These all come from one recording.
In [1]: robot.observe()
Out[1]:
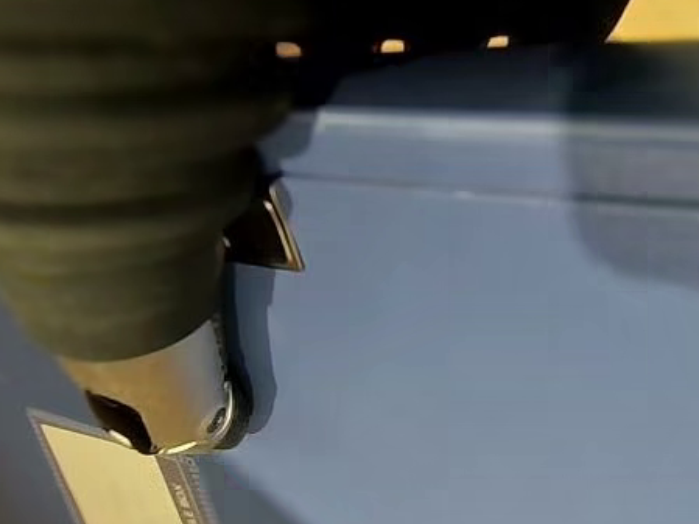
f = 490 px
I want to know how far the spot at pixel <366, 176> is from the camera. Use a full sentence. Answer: Relative to the camera, the spot at pixel <366, 176> sits at a depth of 7.4cm.
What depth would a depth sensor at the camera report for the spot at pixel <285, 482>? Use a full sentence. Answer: The z-distance from the camera to the spot at pixel <285, 482> is 11.8cm.
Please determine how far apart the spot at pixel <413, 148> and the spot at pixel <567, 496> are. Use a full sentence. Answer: The distance of the spot at pixel <413, 148> from the spot at pixel <567, 496> is about 6.3cm.
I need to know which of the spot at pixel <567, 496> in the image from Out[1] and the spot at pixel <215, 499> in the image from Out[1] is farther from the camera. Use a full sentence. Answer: Out of the spot at pixel <567, 496> in the image from Out[1] and the spot at pixel <215, 499> in the image from Out[1], the one further from the camera is the spot at pixel <215, 499> in the image from Out[1].
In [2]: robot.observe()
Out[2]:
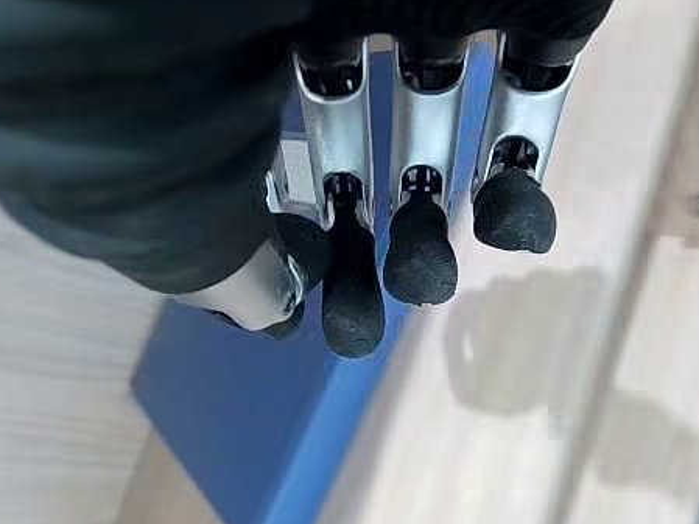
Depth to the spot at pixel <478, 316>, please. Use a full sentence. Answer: The distance from the camera to the spot at pixel <478, 316> is 29.5cm.
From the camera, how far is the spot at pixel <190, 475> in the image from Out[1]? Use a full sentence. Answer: The depth of the spot at pixel <190, 475> in the image from Out[1] is 13.7cm.
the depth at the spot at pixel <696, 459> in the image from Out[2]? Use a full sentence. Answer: The spot at pixel <696, 459> in the image from Out[2] appears at a camera distance of 51.1cm.
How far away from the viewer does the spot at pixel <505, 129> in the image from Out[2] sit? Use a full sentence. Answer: The z-distance from the camera to the spot at pixel <505, 129> in the image from Out[2] is 12.4cm.
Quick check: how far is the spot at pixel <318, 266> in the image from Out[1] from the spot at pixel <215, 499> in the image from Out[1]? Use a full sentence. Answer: The vector from the spot at pixel <318, 266> in the image from Out[1] to the spot at pixel <215, 499> in the image from Out[1] has a length of 9.2cm.
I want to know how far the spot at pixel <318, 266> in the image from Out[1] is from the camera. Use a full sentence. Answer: The camera is separated from the spot at pixel <318, 266> in the image from Out[1] by 8.6cm.
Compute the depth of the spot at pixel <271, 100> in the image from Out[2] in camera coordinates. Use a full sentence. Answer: The z-distance from the camera to the spot at pixel <271, 100> in the image from Out[2] is 6.5cm.
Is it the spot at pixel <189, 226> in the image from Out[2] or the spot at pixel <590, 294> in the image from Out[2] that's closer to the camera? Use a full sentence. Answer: Between the spot at pixel <189, 226> in the image from Out[2] and the spot at pixel <590, 294> in the image from Out[2], the lens is nearest to the spot at pixel <189, 226> in the image from Out[2].
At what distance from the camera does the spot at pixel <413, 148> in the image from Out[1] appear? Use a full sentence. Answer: From where the picture was taken, the spot at pixel <413, 148> in the image from Out[1] is about 7.1cm away.
